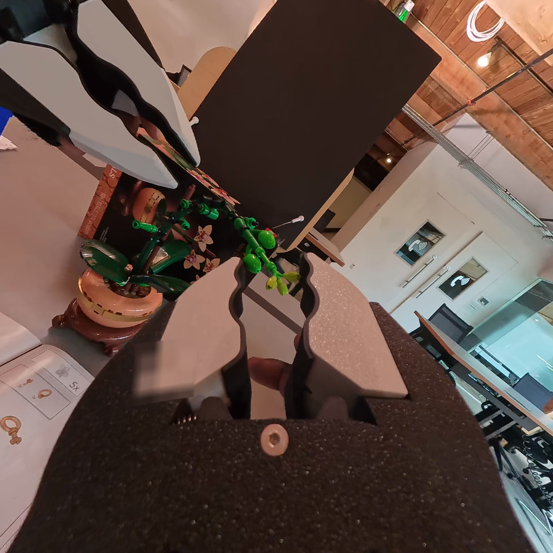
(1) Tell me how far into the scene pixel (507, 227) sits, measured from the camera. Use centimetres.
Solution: That's 415.1 cm.
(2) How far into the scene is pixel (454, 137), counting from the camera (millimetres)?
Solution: It's 3906 mm away.
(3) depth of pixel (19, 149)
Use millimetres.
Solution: Close to 441 mm.
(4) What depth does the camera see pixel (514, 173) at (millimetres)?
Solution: The camera is 3857 mm from pixel (514, 173).
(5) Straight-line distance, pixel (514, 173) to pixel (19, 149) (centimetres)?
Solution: Estimated: 571.3 cm.
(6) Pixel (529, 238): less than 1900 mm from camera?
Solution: no
